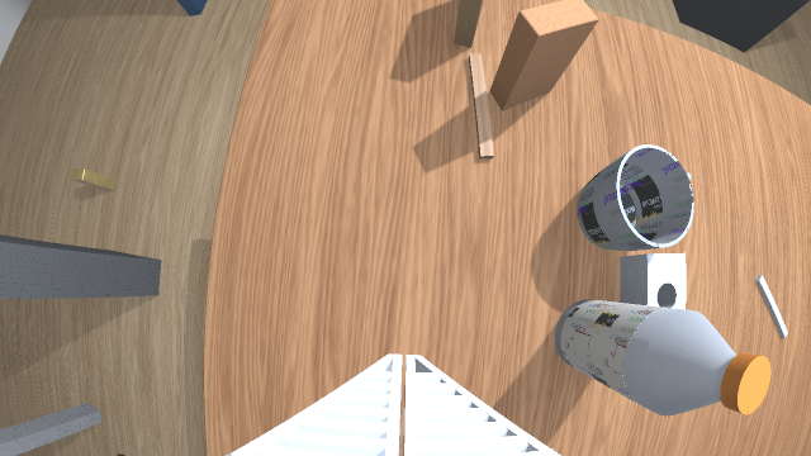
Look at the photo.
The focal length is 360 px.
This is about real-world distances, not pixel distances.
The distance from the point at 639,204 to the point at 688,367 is 22.0 cm.
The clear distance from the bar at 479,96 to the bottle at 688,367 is 16.1 cm.
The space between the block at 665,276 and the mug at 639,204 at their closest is 0.5 cm.
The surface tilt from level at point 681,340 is 63 deg.
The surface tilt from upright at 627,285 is 0 deg.
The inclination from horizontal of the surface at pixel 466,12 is 90 deg.
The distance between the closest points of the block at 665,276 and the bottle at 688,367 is 0.6 cm.
